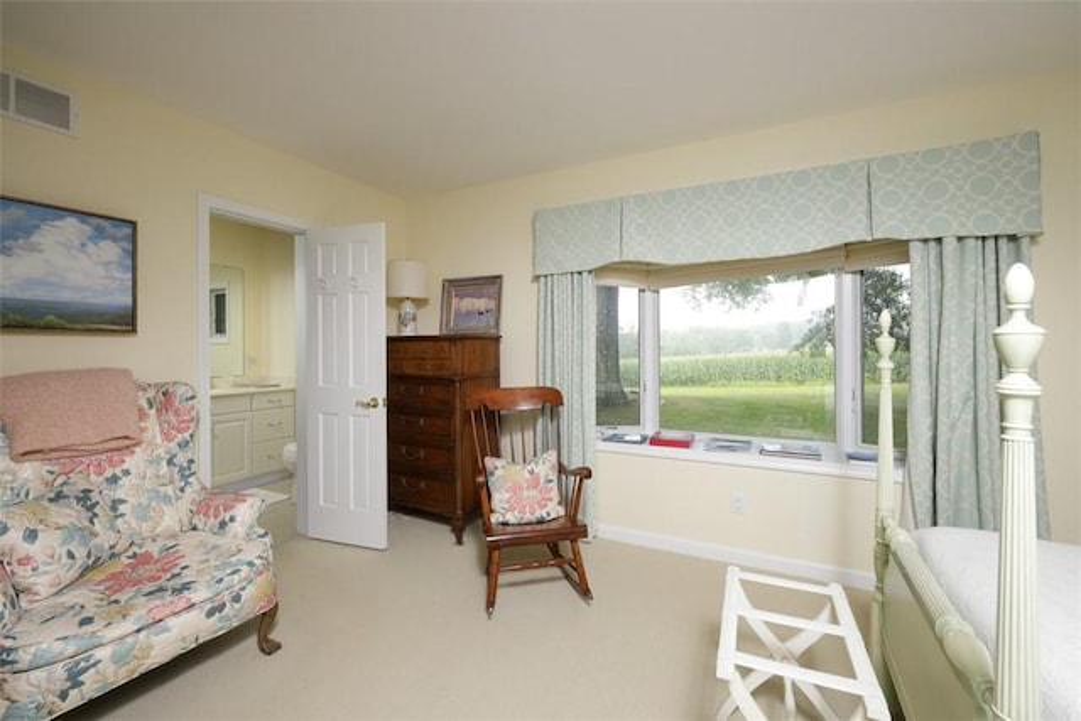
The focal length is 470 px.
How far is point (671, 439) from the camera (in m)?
3.242
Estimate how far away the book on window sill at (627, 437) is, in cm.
333.6
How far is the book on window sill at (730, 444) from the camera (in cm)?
308.6
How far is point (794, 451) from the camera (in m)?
2.861
